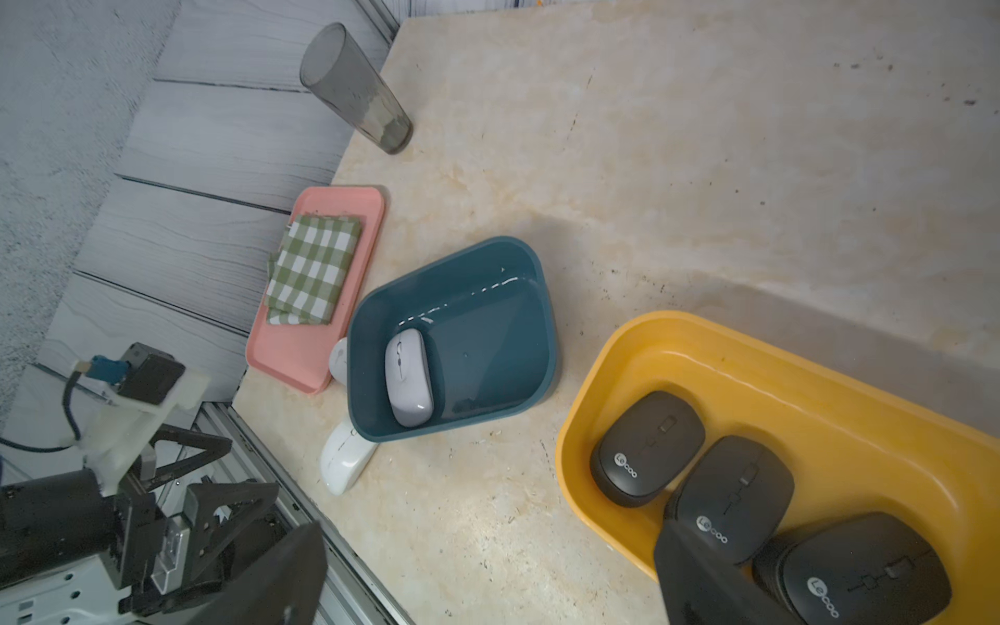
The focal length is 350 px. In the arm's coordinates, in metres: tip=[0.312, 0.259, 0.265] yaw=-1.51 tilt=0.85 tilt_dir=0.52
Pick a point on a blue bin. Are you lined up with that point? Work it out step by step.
Blue bin: pixel (474, 300)
Going straight down, the gripper lands at: (618, 466)
Gap right in the picture ≈ -0.152 m
Gap up in the picture ≈ 0.163 m
Picture right, in the arm's axes = (cos(yaw), sin(yaw)) = (cos(-1.51), sin(-1.51)) = (0.061, -0.998)
Picture up, in the arm's axes = (-sin(yaw), cos(yaw)) = (0.998, 0.061)
Move = gap right × picture right + gap up × picture up = -0.152 × (0.061, -0.998) + 0.163 × (0.998, 0.061) = (0.153, 0.162) m
New position = tip + move = (0.312, 0.259) + (0.153, 0.162) = (0.465, 0.421) m
Length of the move = √(0.153² + 0.162²) = 0.223 m
Lined up (within 0.02 m)? 0.223 ≥ 0.02, so no
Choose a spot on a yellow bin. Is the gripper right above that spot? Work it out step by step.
Yellow bin: pixel (870, 452)
Going straight down, the gripper lands at: (618, 466)
Gap right in the picture ≈ 0.161 m
Gap up in the picture ≈ 0.012 m
Picture right, in the arm's axes = (cos(yaw), sin(yaw)) = (cos(-1.51), sin(-1.51)) = (0.061, -0.998)
Picture up, in the arm's axes = (-sin(yaw), cos(yaw)) = (0.998, 0.061)
Move = gap right × picture right + gap up × picture up = 0.161 × (0.061, -0.998) + 0.012 × (0.998, 0.061) = (0.022, -0.160) m
New position = tip + move = (0.312, 0.259) + (0.022, -0.160) = (0.334, 0.099) m
Length of the move = √(0.022² + (-0.160)²) = 0.162 m
Lined up (within 0.02 m)? 0.162 ≥ 0.02, so no
